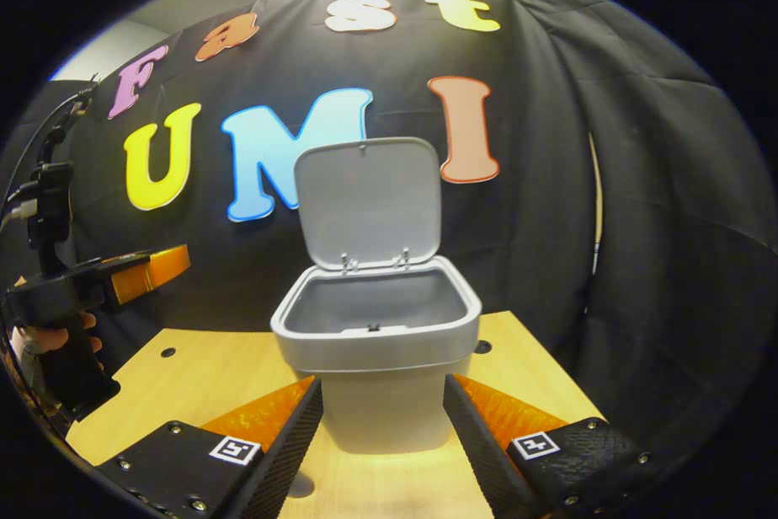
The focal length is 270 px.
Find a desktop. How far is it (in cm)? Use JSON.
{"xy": [192, 377], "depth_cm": 48.8}
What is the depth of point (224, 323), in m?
0.673
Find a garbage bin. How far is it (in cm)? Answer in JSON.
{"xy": [377, 351], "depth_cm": 23.0}
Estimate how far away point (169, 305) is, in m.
0.628
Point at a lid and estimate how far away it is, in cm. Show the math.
Location: (369, 205)
Edge pixels: (299, 212), (440, 196)
Apparent span = sqrt((440 - 299)^2 + (212 - 196)^2) = 142 px
Physical span ≈ 19.6 cm
Distance = focal length * physical span / apparent span = 270 * 19.6 / 142 = 37.3 cm
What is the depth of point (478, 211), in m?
0.603
